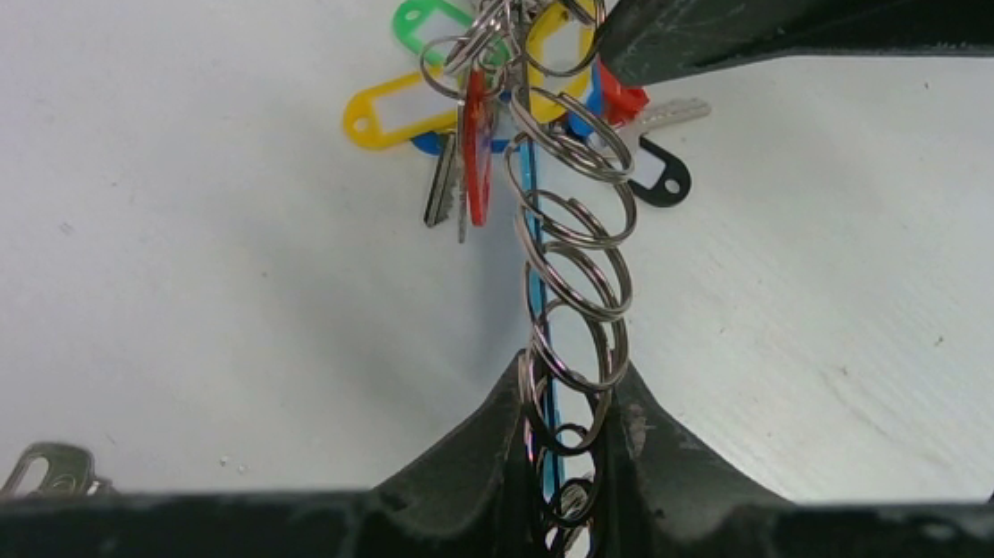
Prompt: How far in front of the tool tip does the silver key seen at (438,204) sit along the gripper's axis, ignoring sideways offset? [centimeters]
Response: ~8.7 centimeters

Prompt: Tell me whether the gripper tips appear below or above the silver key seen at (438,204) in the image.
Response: below

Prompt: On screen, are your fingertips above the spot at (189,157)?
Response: no

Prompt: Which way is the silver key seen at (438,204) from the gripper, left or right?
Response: left

